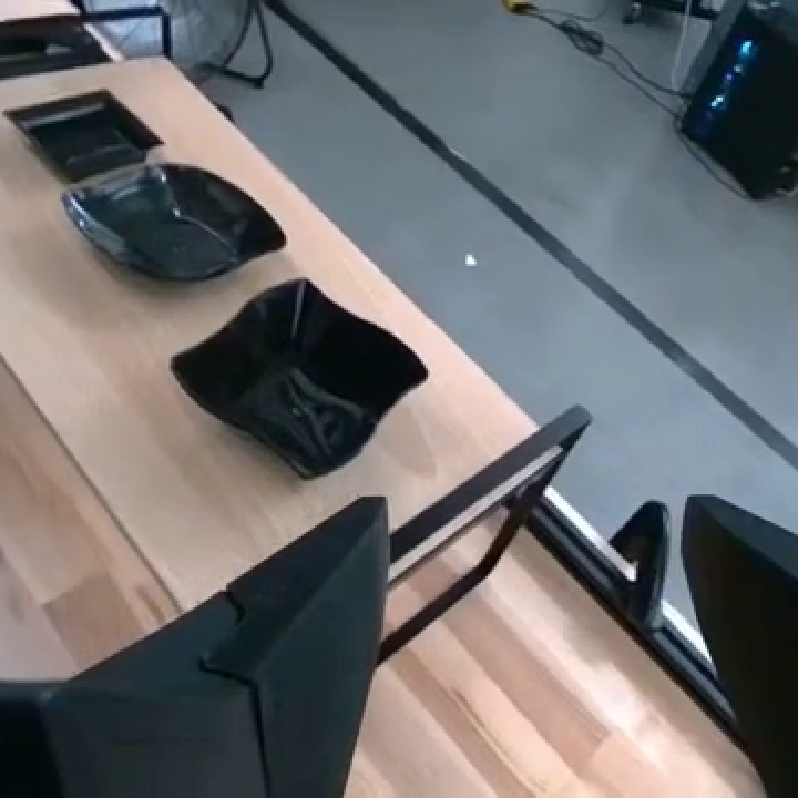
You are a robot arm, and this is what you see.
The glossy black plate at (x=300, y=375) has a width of 8.6 cm.
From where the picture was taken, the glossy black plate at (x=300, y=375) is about 35.0 cm away.
